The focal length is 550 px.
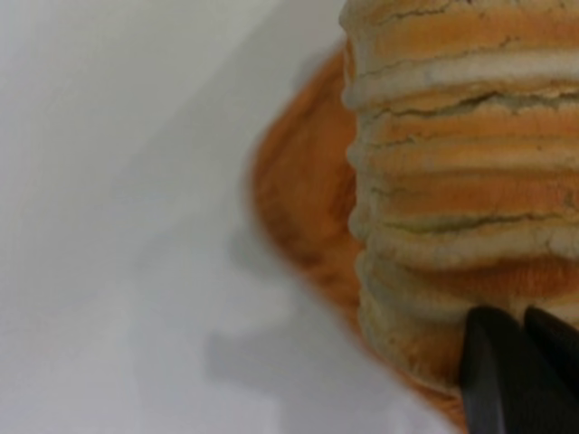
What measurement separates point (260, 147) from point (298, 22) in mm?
83

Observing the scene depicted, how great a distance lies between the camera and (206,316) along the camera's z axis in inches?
13.20

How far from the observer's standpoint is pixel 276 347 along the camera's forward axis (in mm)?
332

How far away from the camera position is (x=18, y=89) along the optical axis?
0.354 m

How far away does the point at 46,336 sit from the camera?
0.340m

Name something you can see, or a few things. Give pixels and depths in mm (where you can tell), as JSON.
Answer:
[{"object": "long bread", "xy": [461, 190]}, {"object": "white tabletop", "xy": [118, 181], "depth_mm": 345}, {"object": "yellow basket", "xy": [298, 200]}]

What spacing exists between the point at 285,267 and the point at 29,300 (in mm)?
158

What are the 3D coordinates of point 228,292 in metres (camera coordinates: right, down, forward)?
(-0.041, 0.042, 0.336)

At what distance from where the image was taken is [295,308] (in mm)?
333

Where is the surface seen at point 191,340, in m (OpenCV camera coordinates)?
(-0.063, 0.071, 0.335)

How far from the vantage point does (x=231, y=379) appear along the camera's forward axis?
332 mm

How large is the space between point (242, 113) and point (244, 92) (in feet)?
0.043

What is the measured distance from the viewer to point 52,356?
13.33 inches

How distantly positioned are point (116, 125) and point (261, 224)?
4.38 inches

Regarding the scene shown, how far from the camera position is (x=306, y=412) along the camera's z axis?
1.079 ft
